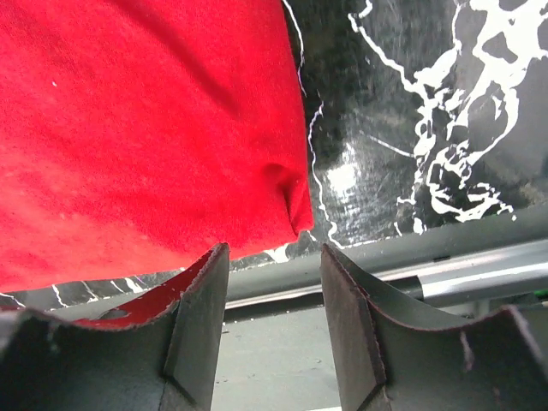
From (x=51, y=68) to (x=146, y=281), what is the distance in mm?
138

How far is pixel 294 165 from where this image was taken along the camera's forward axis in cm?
16.7

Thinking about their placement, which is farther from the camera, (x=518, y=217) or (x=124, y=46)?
(x=518, y=217)

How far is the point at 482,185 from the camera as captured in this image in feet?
0.59

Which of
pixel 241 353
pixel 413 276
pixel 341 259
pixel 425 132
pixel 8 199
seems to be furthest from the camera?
pixel 241 353

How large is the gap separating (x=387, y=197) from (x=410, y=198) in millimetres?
13

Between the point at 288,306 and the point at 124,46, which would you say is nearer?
the point at 124,46

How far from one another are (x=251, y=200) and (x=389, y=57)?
0.314ft

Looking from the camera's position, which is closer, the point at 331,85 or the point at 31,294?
the point at 331,85

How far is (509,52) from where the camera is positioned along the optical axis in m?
0.15

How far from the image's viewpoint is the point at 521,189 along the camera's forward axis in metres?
0.18

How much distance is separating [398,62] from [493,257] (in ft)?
0.49

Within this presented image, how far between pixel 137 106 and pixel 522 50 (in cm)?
17.7

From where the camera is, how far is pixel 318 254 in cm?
23.1

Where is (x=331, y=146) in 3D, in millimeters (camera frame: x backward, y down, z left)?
(-173, -32, -28)

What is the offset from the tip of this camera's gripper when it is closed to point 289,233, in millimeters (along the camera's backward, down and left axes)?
(-34, -6, -9)

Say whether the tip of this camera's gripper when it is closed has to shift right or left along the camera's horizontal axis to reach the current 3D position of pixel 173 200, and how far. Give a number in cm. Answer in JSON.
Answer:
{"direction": "left", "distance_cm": 5.4}

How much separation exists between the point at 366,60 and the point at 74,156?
15.4 centimetres

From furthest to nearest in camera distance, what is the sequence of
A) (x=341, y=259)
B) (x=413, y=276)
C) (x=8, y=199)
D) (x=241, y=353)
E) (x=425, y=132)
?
(x=241, y=353)
(x=413, y=276)
(x=8, y=199)
(x=425, y=132)
(x=341, y=259)

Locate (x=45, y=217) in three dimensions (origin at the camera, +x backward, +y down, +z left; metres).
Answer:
(-0.191, 0.005, 0.134)

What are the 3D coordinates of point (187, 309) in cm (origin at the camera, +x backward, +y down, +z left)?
(-8.3, 2.5, 2.2)

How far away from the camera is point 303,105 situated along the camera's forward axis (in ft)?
0.54

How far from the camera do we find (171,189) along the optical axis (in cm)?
17.8

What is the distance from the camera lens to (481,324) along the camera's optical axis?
0.04 m

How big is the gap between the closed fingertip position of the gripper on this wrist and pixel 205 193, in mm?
55

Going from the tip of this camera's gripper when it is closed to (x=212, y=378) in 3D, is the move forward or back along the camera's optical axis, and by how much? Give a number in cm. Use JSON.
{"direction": "back", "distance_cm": 3.2}

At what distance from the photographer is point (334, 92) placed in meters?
0.16
